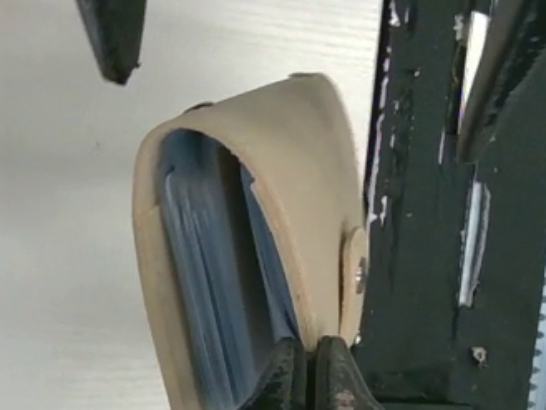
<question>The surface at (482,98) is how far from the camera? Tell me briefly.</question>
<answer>Depth: 0.159 meters.</answer>
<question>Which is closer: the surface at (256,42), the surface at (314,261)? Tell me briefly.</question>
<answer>Looks like the surface at (314,261).</answer>
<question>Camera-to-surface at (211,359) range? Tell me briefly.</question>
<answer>0.149 meters from the camera.</answer>
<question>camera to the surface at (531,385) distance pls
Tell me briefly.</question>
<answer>0.420 meters.</answer>
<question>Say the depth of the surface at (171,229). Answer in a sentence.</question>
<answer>It's roughly 0.145 meters from the lens.</answer>
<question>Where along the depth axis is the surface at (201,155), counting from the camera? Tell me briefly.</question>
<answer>About 0.144 meters.</answer>
